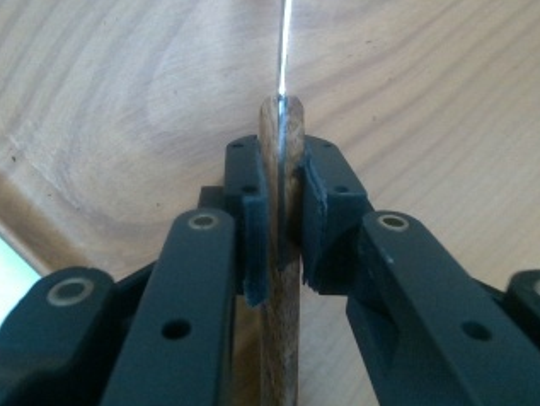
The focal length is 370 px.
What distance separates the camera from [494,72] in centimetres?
13.4

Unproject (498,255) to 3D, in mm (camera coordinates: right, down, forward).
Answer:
(83, 19, 138)

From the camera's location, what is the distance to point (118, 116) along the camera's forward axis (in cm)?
10.5

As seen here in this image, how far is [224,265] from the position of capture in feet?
0.215

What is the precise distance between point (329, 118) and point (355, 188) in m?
0.045

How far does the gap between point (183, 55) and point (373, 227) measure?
0.075m

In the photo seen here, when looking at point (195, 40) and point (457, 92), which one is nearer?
point (195, 40)

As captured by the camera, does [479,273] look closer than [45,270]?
No

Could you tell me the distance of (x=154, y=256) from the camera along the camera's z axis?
0.358 ft

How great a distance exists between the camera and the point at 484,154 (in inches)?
5.30

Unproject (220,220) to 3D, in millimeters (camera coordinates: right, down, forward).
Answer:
(-11, 4, 78)

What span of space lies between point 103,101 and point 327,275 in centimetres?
7.9

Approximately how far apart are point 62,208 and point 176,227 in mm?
49

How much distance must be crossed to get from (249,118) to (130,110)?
3.5 centimetres

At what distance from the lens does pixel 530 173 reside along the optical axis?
0.140 m

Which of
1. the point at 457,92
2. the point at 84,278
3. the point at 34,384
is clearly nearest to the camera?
the point at 34,384

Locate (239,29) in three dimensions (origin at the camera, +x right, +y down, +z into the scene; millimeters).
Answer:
(-9, -53, 112)

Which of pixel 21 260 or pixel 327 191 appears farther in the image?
pixel 21 260

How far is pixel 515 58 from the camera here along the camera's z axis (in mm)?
136

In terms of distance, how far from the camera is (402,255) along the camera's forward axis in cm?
7.0

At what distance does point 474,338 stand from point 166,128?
0.299 ft

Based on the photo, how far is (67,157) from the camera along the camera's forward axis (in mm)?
102

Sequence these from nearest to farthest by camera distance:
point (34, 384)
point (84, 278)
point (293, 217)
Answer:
point (34, 384), point (84, 278), point (293, 217)
